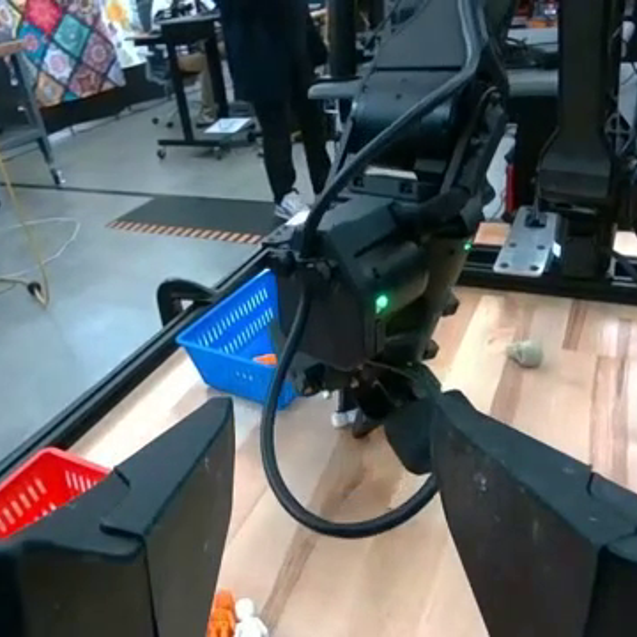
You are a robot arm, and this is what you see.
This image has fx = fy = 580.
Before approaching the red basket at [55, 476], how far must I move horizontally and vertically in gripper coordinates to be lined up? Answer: Left 17.3 centimetres; down 18.6 centimetres
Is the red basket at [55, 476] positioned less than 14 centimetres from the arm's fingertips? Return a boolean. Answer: False
